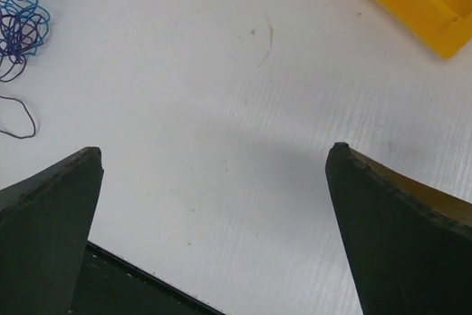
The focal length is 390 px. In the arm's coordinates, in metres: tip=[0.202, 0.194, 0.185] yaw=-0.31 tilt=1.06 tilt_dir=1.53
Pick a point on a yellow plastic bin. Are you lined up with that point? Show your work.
Yellow plastic bin: pixel (447, 8)
Where the gripper would land if lowered straight down: (308, 147)
Error right in the image ≈ 0.096 m
Error up in the image ≈ 0.082 m
Image right, in the arm's axes = (cos(yaw), sin(yaw)) = (cos(-0.31), sin(-0.31)) = (0.952, -0.305)
Image up, in the arm's axes = (-sin(yaw), cos(yaw)) = (0.305, 0.952)
Move = error right * image right + error up * image up = 0.096 * (0.952, -0.305) + 0.082 * (0.305, 0.952) = (0.116, 0.049) m
New position = tip + move = (0.202, 0.194) + (0.116, 0.049) = (0.318, 0.243) m
Length of the move = sqrt(0.116^2 + 0.049^2) = 0.126 m
Lined up (within 0.02 m)? 0.126 >= 0.02, so no
